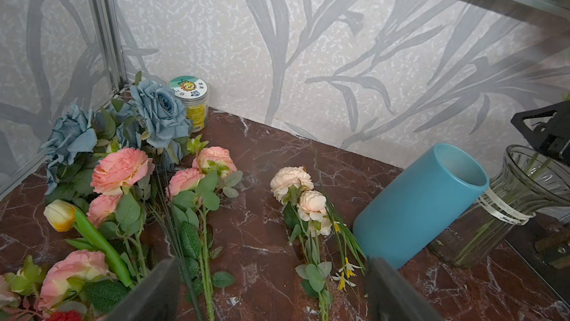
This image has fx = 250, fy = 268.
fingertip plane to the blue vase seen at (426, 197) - 18.9 cm
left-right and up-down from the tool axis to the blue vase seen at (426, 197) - right 20.3 cm, down 13.0 cm
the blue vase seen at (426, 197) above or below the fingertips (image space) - above
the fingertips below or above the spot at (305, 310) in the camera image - above
